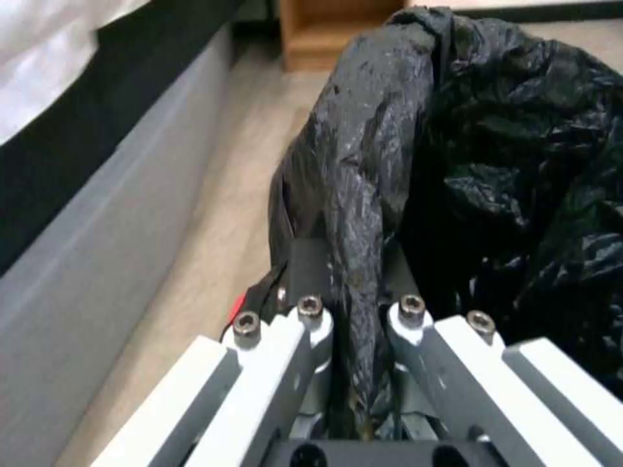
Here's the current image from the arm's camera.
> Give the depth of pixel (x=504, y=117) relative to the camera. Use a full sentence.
Pixel (x=504, y=117) appears at a camera distance of 6.5 inches.
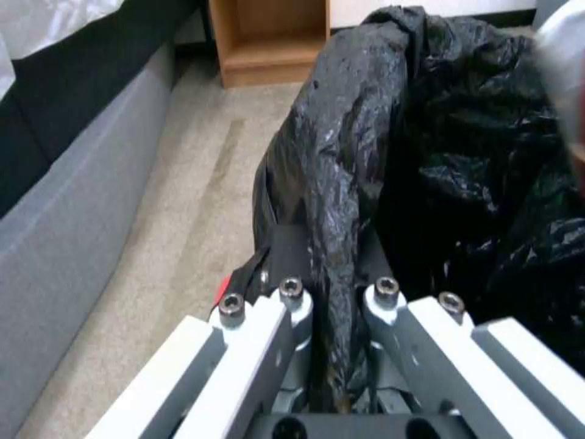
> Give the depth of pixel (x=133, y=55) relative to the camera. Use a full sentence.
Pixel (x=133, y=55) appears at a camera distance of 28.3 inches.
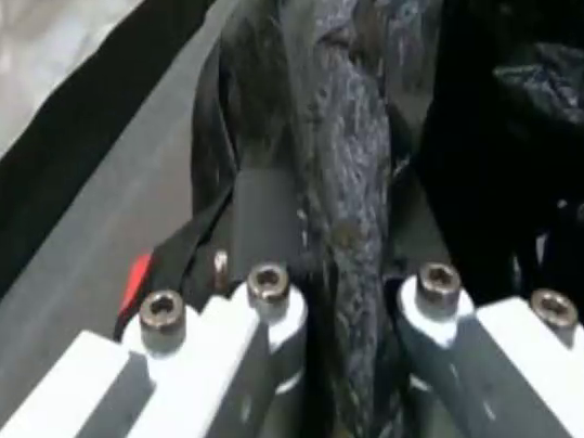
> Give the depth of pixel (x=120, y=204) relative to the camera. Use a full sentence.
Pixel (x=120, y=204) appears at a camera distance of 16.3 inches.
